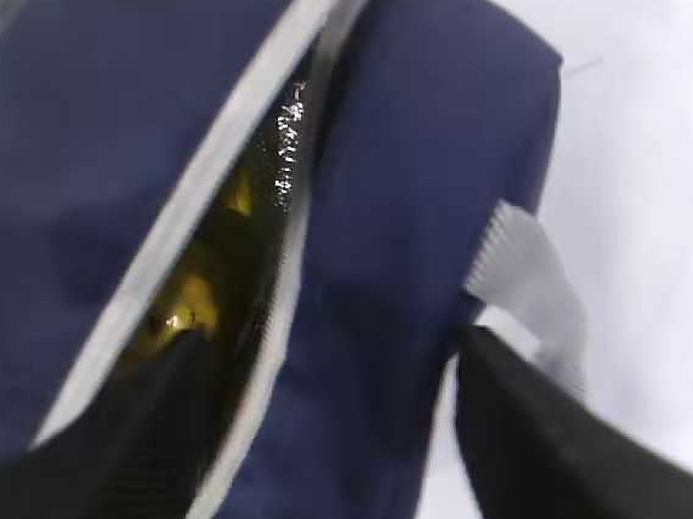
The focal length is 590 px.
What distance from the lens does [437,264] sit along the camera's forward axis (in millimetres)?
117

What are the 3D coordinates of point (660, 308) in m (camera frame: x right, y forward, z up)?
(0.176, 0.341, -0.027)

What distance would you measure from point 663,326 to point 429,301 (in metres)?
0.28

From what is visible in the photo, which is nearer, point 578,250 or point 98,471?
point 98,471

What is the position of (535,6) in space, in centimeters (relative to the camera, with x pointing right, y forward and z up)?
(11.4, 36.0, 15.3)

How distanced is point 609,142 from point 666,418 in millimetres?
158

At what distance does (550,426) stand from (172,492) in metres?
0.06

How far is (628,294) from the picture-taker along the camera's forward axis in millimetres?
342

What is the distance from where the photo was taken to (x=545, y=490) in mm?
79

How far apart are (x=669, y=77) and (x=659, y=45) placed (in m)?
0.02

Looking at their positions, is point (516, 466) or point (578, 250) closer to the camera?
point (516, 466)

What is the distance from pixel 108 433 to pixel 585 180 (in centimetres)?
32.6

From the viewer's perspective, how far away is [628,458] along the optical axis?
0.08 metres

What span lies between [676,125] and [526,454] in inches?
12.98

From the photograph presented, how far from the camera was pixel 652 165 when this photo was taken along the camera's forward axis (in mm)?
349

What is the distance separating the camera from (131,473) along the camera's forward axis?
0.08 metres

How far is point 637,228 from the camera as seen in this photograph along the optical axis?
13.60 inches

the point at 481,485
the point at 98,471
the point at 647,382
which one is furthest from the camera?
the point at 647,382

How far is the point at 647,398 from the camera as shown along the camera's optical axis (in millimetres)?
337

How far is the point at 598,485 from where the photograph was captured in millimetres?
70

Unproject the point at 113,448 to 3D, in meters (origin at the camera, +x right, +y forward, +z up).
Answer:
(-0.030, 0.076, -0.024)

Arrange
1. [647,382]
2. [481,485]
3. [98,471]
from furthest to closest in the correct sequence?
[647,382]
[481,485]
[98,471]

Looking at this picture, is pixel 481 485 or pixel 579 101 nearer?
pixel 481 485
